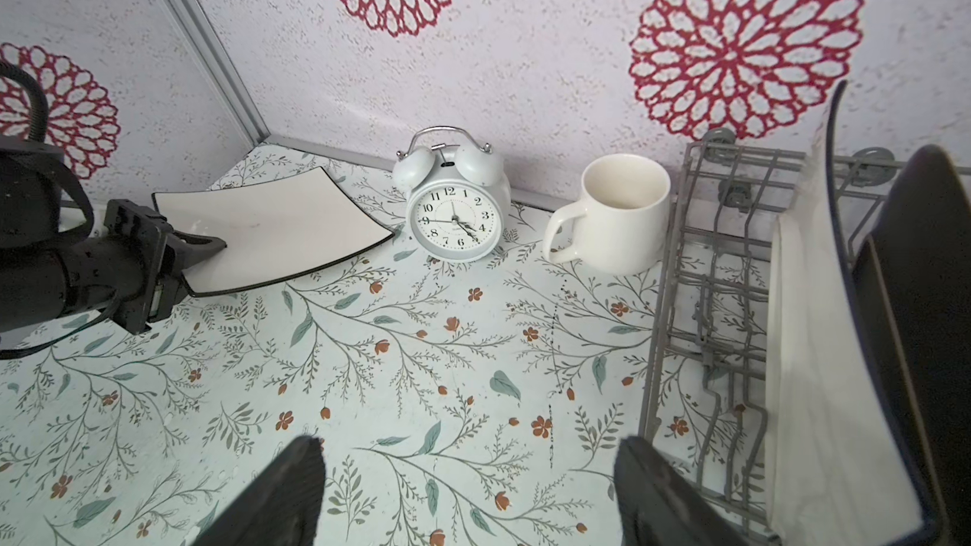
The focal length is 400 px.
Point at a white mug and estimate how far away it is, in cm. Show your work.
Location: (618, 216)
Edge pixels: (570, 204), (666, 222)
Span in the image = √((666 - 570)² + (222 - 204)²) = 98 px
Real span ≈ 8.8 cm
Depth = focal length × real span / span in the image = 400 × 8.8 / 98 = 35.9 cm
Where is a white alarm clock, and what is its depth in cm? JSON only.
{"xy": [453, 182], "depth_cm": 37.8}
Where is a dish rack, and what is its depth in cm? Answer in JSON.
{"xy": [736, 182], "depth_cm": 41.0}
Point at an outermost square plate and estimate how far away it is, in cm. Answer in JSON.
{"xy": [291, 226], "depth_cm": 53.8}
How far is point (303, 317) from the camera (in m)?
0.445
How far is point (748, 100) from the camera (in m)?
0.370
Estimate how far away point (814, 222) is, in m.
0.175
